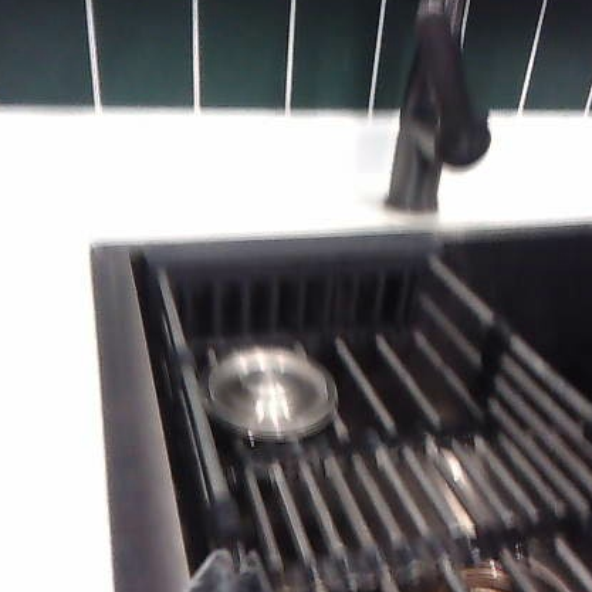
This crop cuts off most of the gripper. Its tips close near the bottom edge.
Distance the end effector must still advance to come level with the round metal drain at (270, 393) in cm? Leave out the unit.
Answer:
25.2
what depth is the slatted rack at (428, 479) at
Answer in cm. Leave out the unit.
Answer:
35.5
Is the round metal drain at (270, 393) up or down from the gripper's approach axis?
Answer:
down
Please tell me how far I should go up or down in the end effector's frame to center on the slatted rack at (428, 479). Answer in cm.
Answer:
down 16.8
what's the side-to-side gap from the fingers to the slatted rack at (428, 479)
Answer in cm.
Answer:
right 7.9
